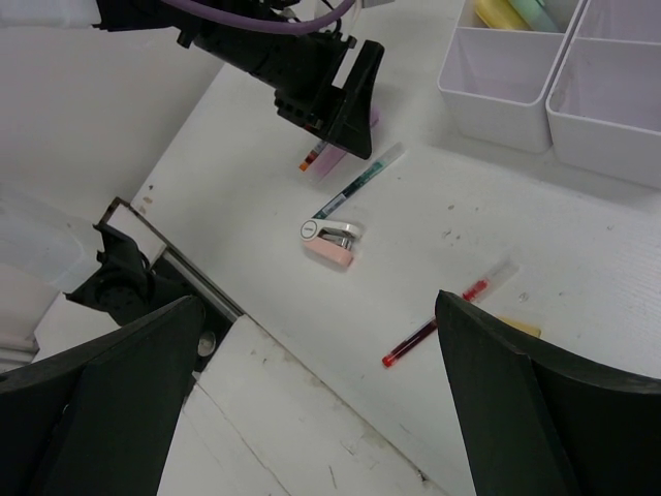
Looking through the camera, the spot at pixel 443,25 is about 0.480 m away.
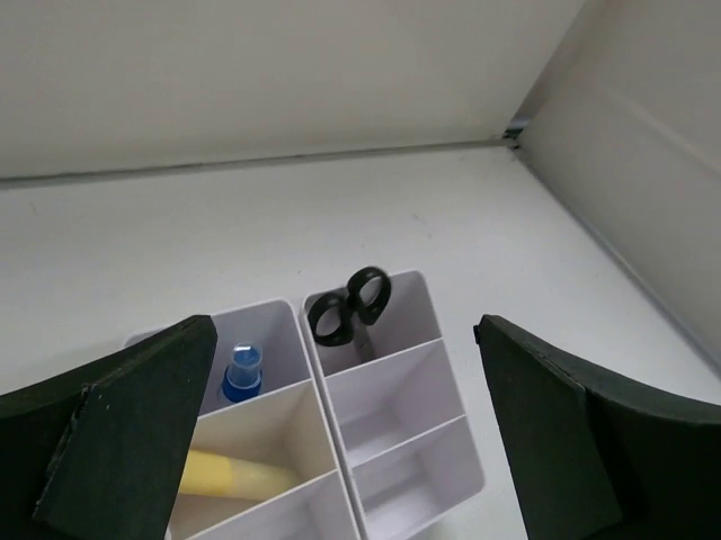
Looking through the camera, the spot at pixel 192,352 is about 0.130 m away.
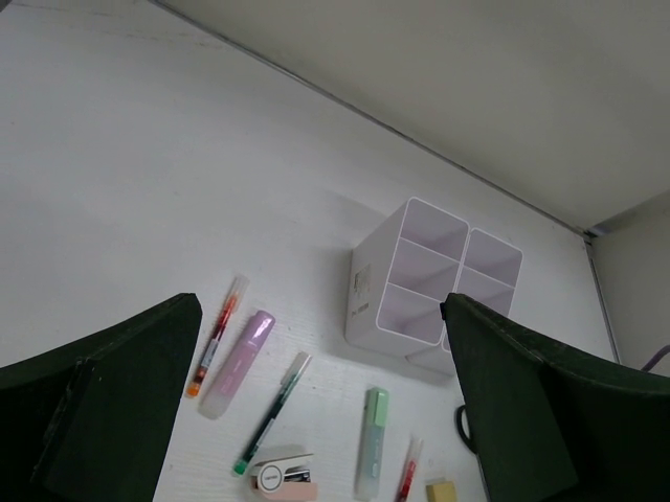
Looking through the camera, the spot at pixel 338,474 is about 0.438 m away.
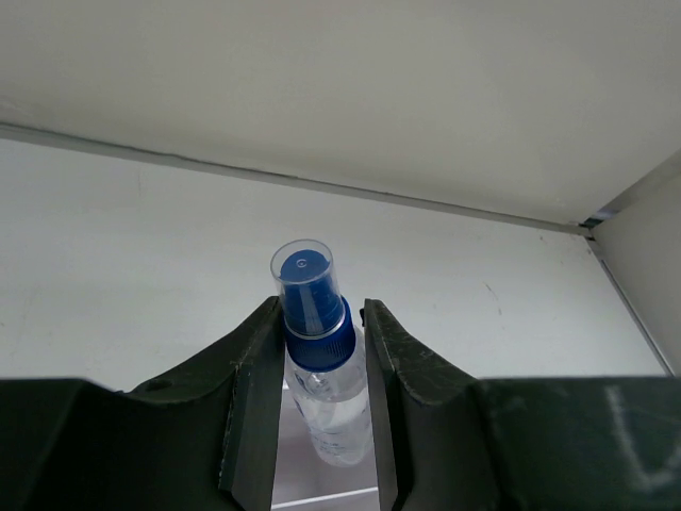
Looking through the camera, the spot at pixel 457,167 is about 0.536 m away.
